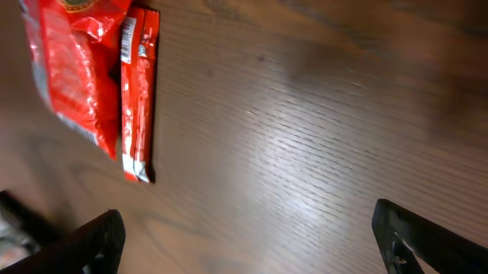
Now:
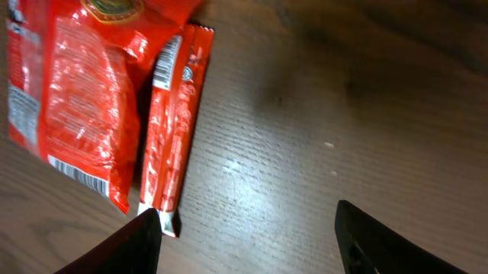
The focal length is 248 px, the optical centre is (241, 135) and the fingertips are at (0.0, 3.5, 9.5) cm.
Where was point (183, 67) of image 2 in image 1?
[138, 45]
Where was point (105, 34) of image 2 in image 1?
[71, 21]
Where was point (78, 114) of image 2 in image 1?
[68, 82]
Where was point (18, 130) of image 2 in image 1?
[41, 93]
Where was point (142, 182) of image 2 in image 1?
[123, 136]
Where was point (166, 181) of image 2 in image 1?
[137, 137]
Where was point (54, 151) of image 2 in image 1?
[60, 109]
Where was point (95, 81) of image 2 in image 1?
[73, 57]
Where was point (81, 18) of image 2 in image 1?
[57, 9]
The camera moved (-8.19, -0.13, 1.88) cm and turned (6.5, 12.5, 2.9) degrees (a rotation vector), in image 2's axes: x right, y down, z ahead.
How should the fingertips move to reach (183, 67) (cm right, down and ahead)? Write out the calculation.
Same point in image 1: (138, 45)
Lens distortion: small
Corrected for the turn = (138, 45) rotated by (-6.5, -12.5, -2.9) degrees = (68, 74)
Shift in x = 68 - 183 = -115 px
Pixels from centre = 68 - 241 = -173 px
Depth = (focal length * move right - pixels from centre * move ahead) / shift = (248 * (-8.19) - (-173) * 1.88) / (-115) = (-2031.12 - (-325.24)) / (-115) = -1705.88 / (-115) = 14.8 cm
Right of the camera = (x - centre x) * depth / focal length = (183 - 241) * 14.8 / 248 = -3.5 cm
Down from the camera = (y - centre y) * depth / focal length = (67 - 135) * 14.8 / 248 = -4.1 cm
Offset = (right, down, depth) - fingertips = (-3.5, -4.1, 14.8) - (0.0, 3.5, 9.5) = (-3.5, -7.6, 5.3) cm
Would closing now pinch that exact spot? no
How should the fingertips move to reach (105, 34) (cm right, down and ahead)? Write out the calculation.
Same point in image 1: (71, 21)
Lens distortion: small
Corrected for the turn = (71, 21) rotated by (-6.5, -12.5, -2.9) degrees = (-19, 46)
Shift in x = -19 - 105 = -124 px
Pixels from centre = -19 - 241 = -260 px
Depth = (focal length * move right - pixels from centre * move ahead) / shift = (248 * (-8.19) - (-260) * 1.88) / (-124) = (-2031.12 - (-488.8)) / (-124) = -1542.32 / (-124) = 12.4 cm
Right of the camera = (x - centre x) * depth / focal length = (105 - 241) * 12.4 / 248 = -6.8 cm
Down from the camera = (y - centre y) * depth / focal length = (34 - 135) * 12.4 / 248 = -5.1 cm
Offset = (right, down, depth) - fingertips = (-6.8, -5.1, 12.4) - (0.0, 3.5, 9.5) = (-6.8, -8.6, 2.9) cm
Would closing now pinch that exact spot? no
